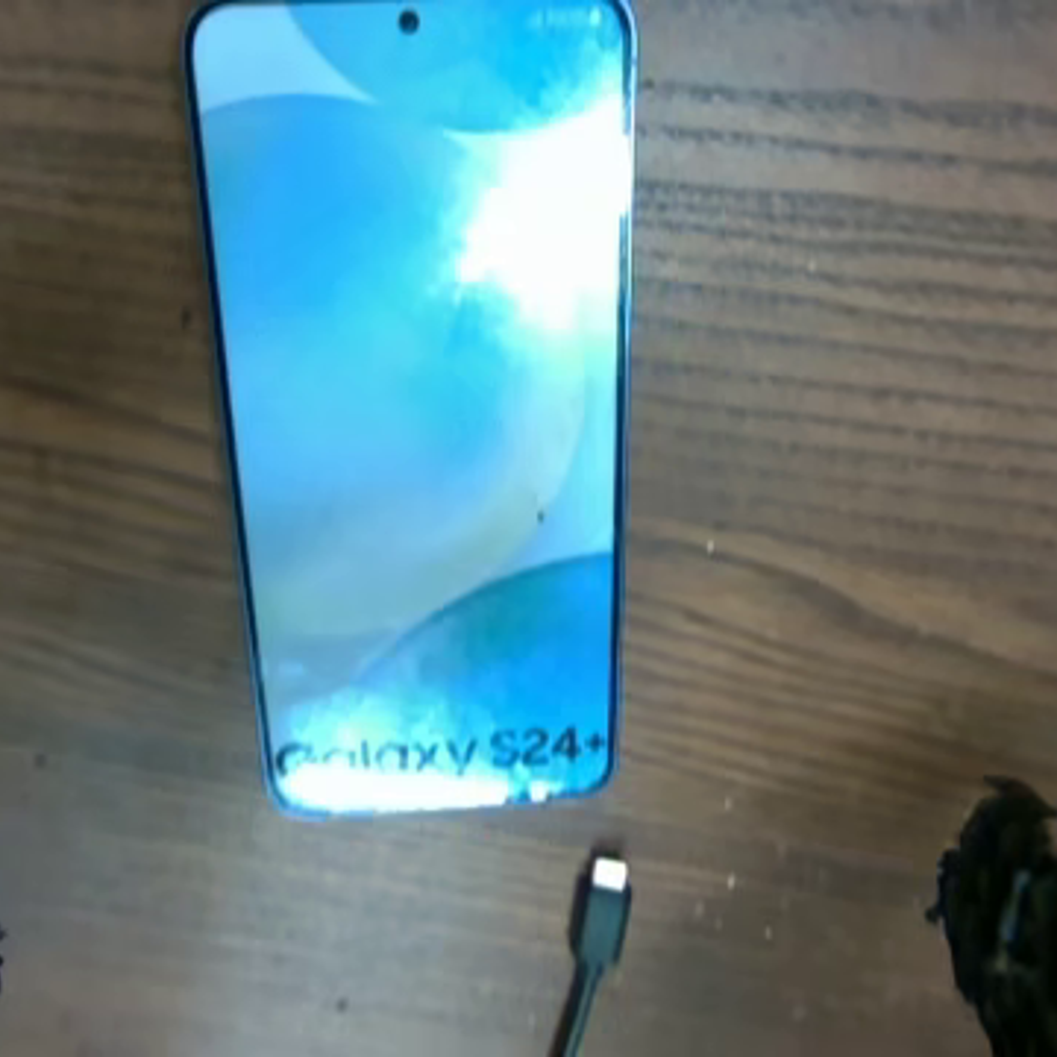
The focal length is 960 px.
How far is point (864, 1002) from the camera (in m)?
0.24
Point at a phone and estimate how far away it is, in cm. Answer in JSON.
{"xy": [415, 127], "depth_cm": 16.0}
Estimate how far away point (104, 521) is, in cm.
18.9
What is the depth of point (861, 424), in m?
0.19
